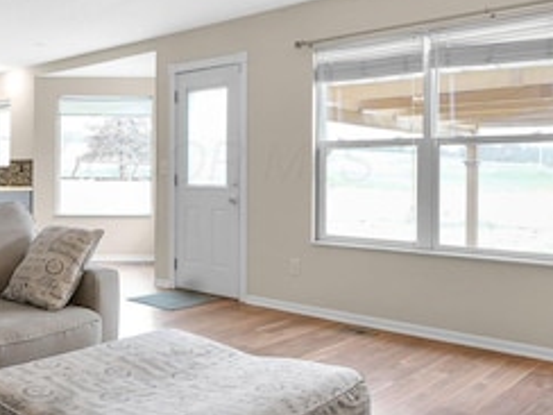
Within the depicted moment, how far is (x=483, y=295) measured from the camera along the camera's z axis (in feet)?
12.7

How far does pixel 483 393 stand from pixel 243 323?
1.80 meters

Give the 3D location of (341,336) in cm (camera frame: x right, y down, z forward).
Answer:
(40, 82, 413)

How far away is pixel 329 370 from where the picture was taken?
209cm

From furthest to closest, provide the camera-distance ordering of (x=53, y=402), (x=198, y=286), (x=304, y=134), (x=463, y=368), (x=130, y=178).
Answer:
(x=130, y=178), (x=198, y=286), (x=304, y=134), (x=463, y=368), (x=53, y=402)

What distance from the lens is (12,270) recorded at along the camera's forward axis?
3.07 metres

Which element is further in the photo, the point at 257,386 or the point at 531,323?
the point at 531,323

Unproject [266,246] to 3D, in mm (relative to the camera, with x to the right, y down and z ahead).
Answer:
(-106, 288, 4942)

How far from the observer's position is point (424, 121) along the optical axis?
4.11m

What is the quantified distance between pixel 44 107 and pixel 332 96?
431 cm

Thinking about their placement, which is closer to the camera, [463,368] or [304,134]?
[463,368]

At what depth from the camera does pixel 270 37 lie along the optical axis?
4818 mm

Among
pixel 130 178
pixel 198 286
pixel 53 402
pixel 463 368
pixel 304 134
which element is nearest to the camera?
pixel 53 402

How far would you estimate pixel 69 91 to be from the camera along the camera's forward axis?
288 inches

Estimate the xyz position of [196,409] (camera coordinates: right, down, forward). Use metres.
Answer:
(-0.23, 0.55, 1.74)

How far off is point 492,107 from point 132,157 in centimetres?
474

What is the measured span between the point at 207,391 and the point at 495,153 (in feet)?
8.73

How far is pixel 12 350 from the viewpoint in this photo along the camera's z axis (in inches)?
98.9

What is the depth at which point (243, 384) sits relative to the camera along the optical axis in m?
1.94

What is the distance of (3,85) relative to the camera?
785 centimetres

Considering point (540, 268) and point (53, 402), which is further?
point (540, 268)

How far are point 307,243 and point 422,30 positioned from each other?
1738mm

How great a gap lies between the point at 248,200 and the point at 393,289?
141 centimetres
